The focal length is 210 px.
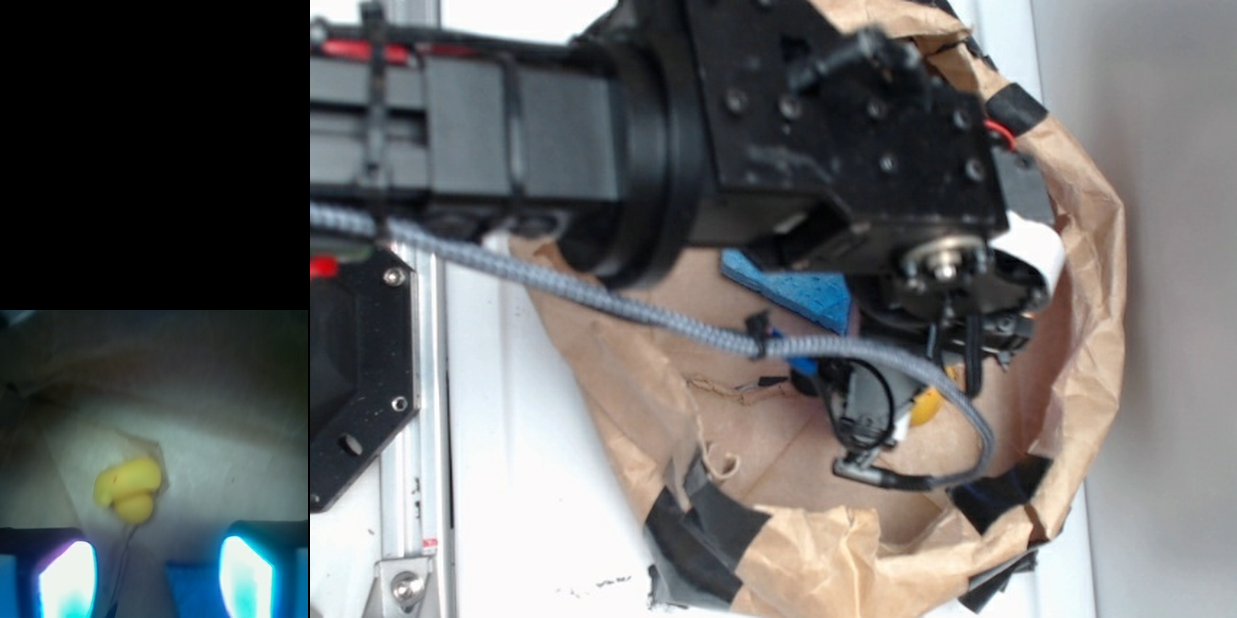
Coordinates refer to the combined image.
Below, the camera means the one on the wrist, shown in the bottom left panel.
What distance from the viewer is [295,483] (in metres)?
0.11

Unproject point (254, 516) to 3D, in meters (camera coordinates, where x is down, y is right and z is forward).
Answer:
(0.028, 0.053, 0.111)

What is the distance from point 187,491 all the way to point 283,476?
0.173ft

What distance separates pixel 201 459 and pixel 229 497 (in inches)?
0.99

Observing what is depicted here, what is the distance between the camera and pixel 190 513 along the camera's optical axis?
114 millimetres

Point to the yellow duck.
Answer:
[129,490]

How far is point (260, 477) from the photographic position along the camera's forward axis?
0.11 meters

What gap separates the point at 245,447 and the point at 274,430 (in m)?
0.02

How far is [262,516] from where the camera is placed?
0.11 metres

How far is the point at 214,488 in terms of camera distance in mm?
114

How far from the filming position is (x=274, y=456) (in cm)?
11.6

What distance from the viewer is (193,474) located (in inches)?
4.57

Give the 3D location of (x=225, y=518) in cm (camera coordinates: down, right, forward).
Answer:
(2.9, 3.8, 11.2)

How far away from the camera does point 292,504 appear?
11.1cm
